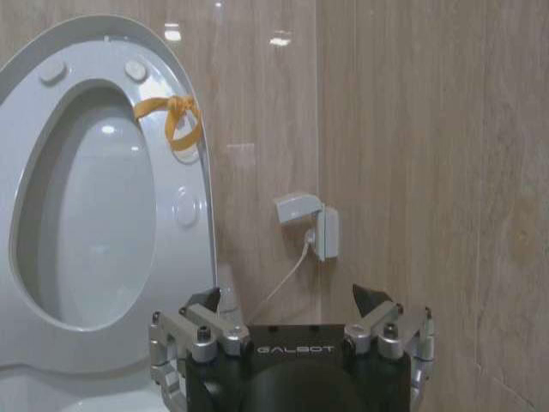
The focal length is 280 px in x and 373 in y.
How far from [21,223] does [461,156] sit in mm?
609

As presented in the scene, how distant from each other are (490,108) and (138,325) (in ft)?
1.536

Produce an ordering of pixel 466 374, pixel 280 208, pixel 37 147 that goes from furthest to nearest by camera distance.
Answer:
1. pixel 280 208
2. pixel 37 147
3. pixel 466 374

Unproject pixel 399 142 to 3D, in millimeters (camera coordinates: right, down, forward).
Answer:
(216, -91, 485)

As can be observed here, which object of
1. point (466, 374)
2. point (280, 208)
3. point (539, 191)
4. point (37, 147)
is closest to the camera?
point (539, 191)

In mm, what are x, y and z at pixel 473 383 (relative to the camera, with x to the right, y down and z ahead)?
(245, 161, 339)

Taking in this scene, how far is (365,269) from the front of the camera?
24.59 inches

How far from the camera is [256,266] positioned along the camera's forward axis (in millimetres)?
730

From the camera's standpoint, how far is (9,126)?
404 mm

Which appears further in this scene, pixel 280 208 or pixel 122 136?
pixel 280 208

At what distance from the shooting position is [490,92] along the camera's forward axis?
0.309 m

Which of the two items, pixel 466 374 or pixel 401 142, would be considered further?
pixel 401 142

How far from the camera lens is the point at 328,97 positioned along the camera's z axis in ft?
2.505

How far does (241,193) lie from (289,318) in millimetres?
281

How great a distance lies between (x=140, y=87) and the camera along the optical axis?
0.441 m

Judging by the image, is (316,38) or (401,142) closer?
(401,142)

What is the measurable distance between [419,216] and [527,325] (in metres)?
0.181

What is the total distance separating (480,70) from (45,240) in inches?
24.53

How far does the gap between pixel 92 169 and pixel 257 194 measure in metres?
0.381

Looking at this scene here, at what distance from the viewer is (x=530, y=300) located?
0.270 meters

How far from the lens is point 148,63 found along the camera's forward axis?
45.2 centimetres

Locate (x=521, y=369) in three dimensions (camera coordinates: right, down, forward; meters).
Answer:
(0.252, 0.123, 0.281)

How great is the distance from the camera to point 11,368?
1.200 ft
